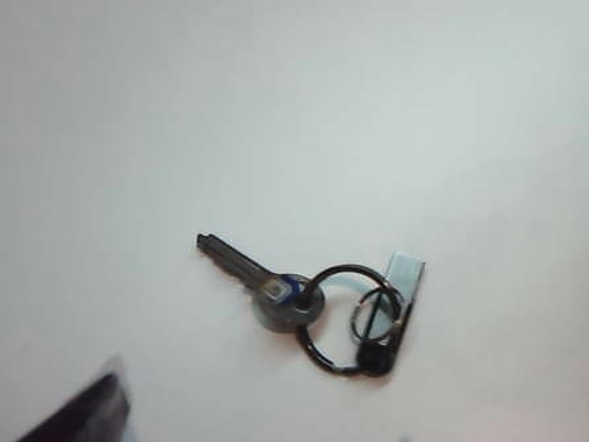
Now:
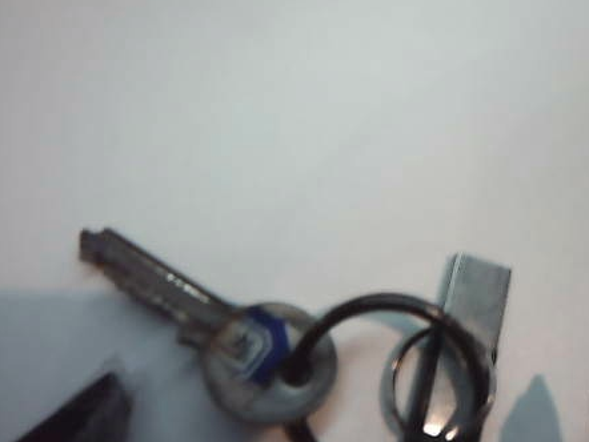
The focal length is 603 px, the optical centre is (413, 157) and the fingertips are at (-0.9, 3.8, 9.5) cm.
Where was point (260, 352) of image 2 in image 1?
[285, 293]
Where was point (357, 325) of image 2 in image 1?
[337, 289]
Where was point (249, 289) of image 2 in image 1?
[282, 267]
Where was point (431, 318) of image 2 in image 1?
[375, 278]
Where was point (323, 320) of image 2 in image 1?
[318, 276]
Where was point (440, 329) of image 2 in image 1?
[381, 288]
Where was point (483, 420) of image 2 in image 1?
[399, 334]
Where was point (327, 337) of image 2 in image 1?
[320, 288]
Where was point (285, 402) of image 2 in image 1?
[296, 316]
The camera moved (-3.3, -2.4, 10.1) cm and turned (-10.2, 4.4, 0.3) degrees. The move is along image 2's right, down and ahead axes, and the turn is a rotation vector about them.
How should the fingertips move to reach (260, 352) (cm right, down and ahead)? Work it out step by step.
In image 1: (285, 293)
Lens distortion: small
Corrected for the turn = (285, 293) rotated by (10.2, -4.4, -0.3) degrees = (240, 186)
Parallax in y = 186 − 352 = -166 px
Pixels from centre = 186 − 157 = 29 px
Depth = (focal length × move down − pixels from centre × move ahead) / parallax = (603 × (-2.4) − 29 × 10.1) / (-166) = (-1447.2 − 292.9) / (-166) = -1740.1 / (-166) = 10.5 cm
Right of the camera = (x − centre x) × depth / focal length = (260 − 413) × 10.5 / 603 = -2.7 cm
Down from the camera = (y − centre y) × depth / focal length = (352 − 157) × 10.5 / 603 = 3.4 cm
Offset = (right, down, depth) − fingertips = (-2.7, 3.4, 10.5) − (-0.9, 3.8, 9.5) = (-1.8, -0.4, 1.0) cm
Would closing now pinch that exact spot? maybe
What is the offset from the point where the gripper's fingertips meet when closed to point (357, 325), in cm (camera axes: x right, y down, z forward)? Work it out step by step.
In image 1: (337, 289)
Lens distortion: small
Corrected for the turn = (337, 289) rotated by (10.2, -4.4, -0.3) degrees = (292, 181)
Parallax in y = 181 − 325 = -144 px
Pixels from centre = 181 − 157 = 24 px
Depth = (focal length × move down − pixels from centre × move ahead) / parallax = (603 × (-2.4) − 24 × 10.1) / (-144) = (-1447.2 − 242.4) / (-144) = -1689.6 / (-144) = 11.7 cm
Right of the camera = (x − centre x) × depth / focal length = (357 − 413) × 11.7 / 603 = -1.1 cm
Down from the camera = (y − centre y) × depth / focal length = (325 − 157) × 11.7 / 603 = 3.3 cm
Offset = (right, down, depth) − fingertips = (-1.1, 3.3, 11.7) − (-0.9, 3.8, 9.5) = (-0.2, -0.5, 2.2) cm
Would closing now pinch that exact spot? no
